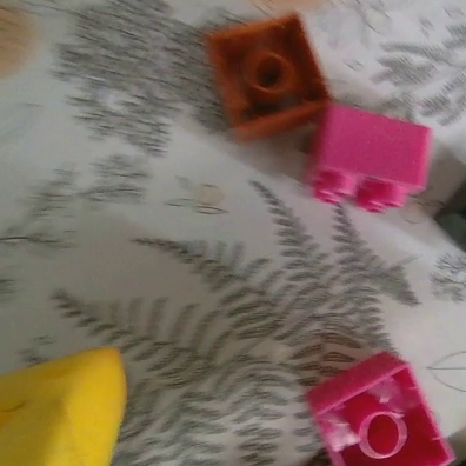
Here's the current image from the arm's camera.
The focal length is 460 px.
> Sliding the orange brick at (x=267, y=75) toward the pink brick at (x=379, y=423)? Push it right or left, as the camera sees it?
right
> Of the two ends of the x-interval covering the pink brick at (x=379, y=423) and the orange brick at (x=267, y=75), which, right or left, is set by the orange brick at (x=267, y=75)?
left
